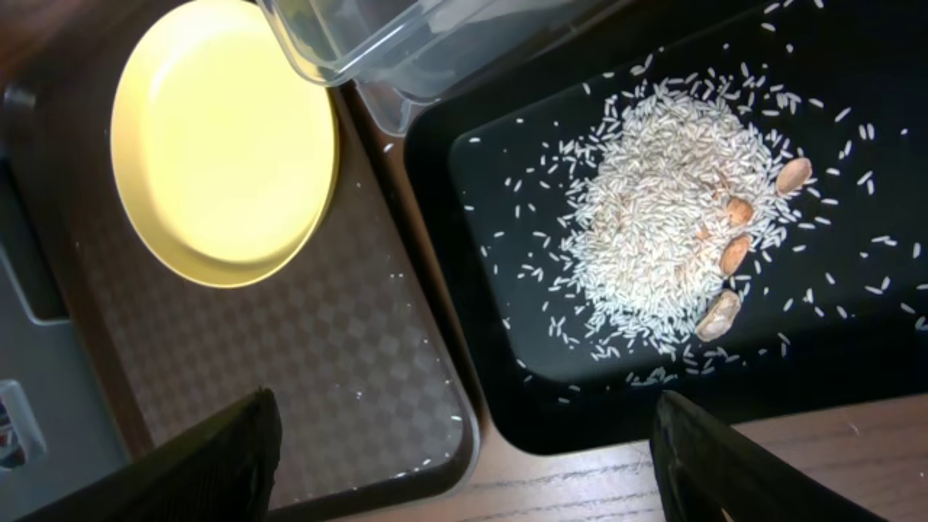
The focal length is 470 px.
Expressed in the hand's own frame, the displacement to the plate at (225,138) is 16.3 centimeters to the left, 1.3 centimeters up and 25.4 centimeters forward.
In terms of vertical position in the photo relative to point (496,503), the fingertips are further up.
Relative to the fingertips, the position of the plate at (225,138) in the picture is higher.
